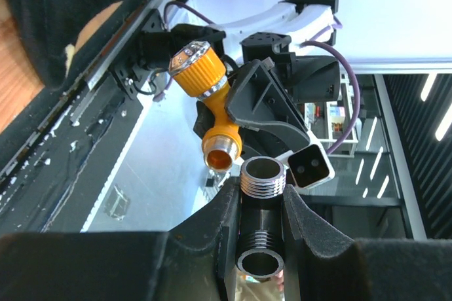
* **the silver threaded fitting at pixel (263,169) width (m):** 0.019
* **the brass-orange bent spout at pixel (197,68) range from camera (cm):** 20.0
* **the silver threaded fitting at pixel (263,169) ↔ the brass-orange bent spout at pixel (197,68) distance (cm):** 10.8
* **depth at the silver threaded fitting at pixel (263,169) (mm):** 129
